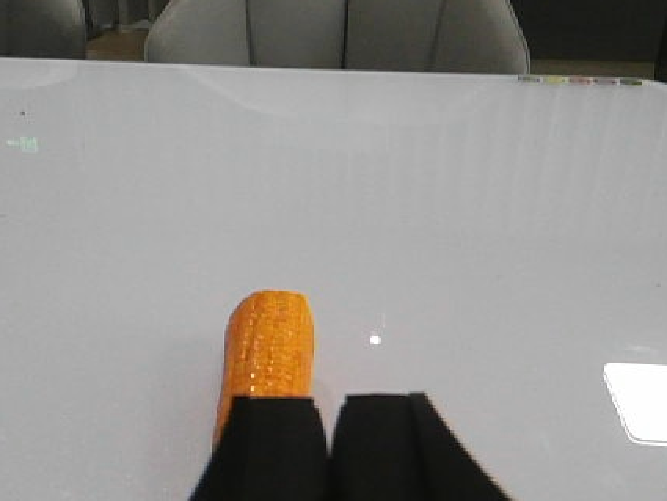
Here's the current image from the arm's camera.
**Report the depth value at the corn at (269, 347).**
34.7 cm

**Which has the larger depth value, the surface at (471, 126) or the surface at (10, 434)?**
The surface at (471, 126)

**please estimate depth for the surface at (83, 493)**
32.7 cm

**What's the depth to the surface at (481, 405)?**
38.3 cm

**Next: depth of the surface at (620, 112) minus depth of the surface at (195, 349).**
37.0 cm

